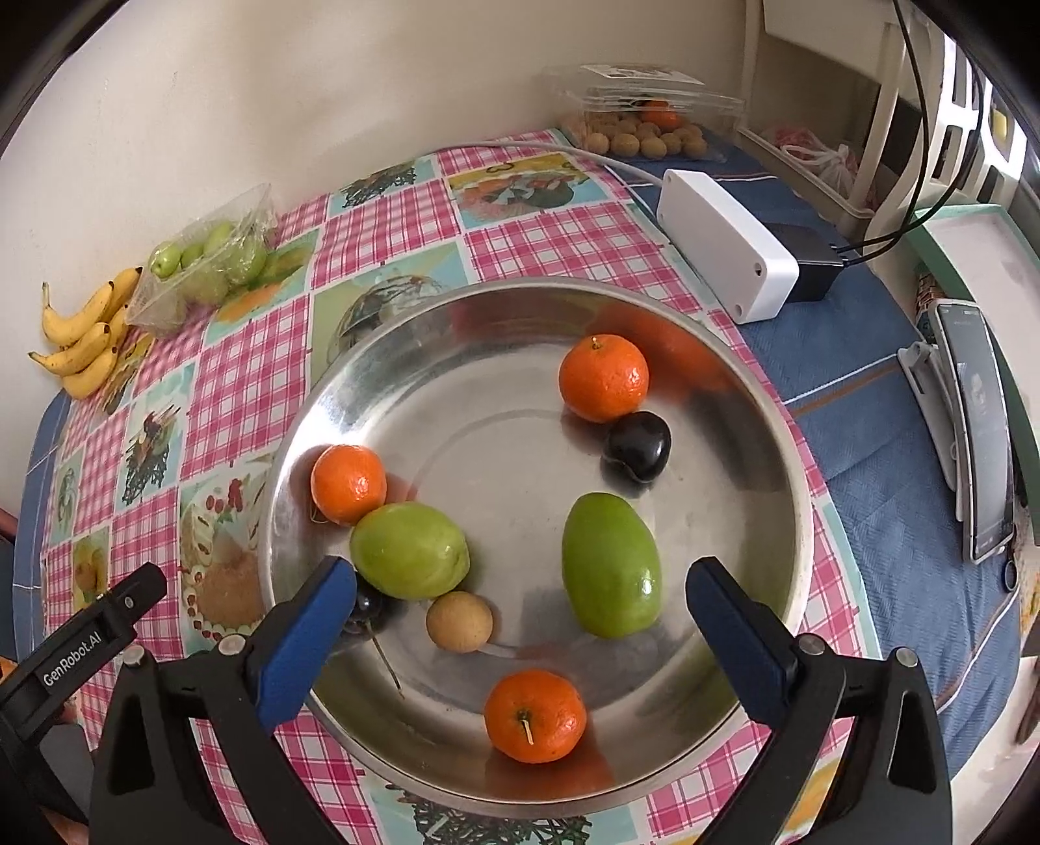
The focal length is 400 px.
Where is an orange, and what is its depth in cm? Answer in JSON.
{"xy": [604, 377], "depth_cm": 16.3}
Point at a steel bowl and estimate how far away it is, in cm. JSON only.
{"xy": [453, 391], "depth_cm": 20.6}
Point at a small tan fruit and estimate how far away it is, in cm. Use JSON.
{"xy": [460, 620], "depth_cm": 14.1}
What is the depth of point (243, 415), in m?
0.229
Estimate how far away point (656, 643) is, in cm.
14.5
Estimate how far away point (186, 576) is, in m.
0.184
